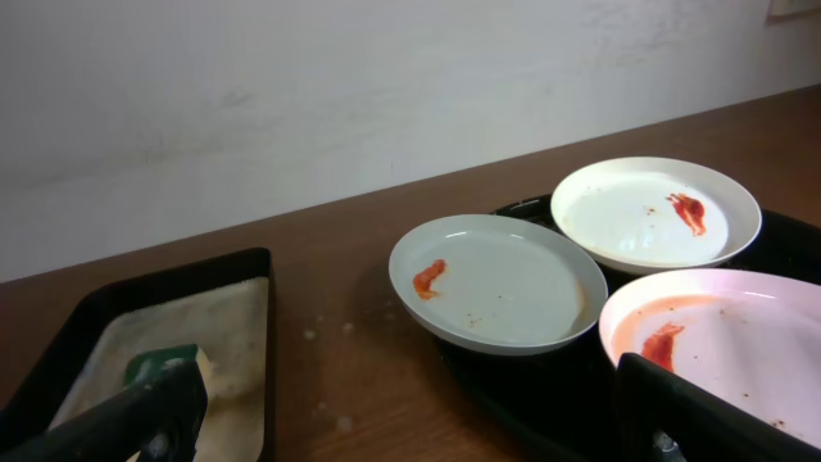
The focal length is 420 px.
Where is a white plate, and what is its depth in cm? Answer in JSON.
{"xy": [520, 286], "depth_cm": 37.5}
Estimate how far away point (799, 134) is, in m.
0.614
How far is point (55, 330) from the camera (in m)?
0.430
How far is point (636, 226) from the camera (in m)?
0.430
